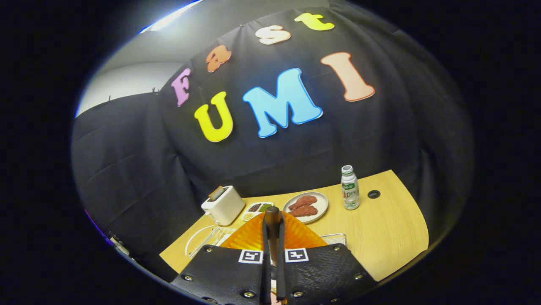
<question>How far back from the lens is the spot at pixel (217,88)? Use cm. Use a full sentence.</question>
<answer>The spot at pixel (217,88) has a depth from the camera of 75.8cm.</answer>
<question>Can you estimate how far the spot at pixel (233,123) is from the spot at pixel (313,175)? Use cm. Use a full sentence.</question>
<answer>Between the spot at pixel (313,175) and the spot at pixel (233,123), the distance is 57.2cm.</answer>
<question>Depth to the spot at pixel (279,121), please. Use cm. Use a full sentence.</question>
<answer>From where the picture was taken, the spot at pixel (279,121) is about 69.4cm away.</answer>
<question>Along the optical axis, what's the offset from the spot at pixel (313,175) to the spot at pixel (196,123)? Use cm. Use a full sentence.</question>
<answer>Along the optical axis, the spot at pixel (196,123) is offset behind the spot at pixel (313,175) by 17.2cm.</answer>
<question>Check which of the spot at pixel (160,114) and the spot at pixel (268,100) is farther from the camera. Use a full sentence.</question>
<answer>Out of the spot at pixel (160,114) and the spot at pixel (268,100), the one further from the camera is the spot at pixel (160,114).</answer>
<question>Length of the straight line joining the spot at pixel (268,100) and the spot at pixel (160,114)? Use cm. Use a full sentence.</question>
<answer>The 3D distance between the spot at pixel (268,100) and the spot at pixel (160,114) comes to 115.9cm.</answer>
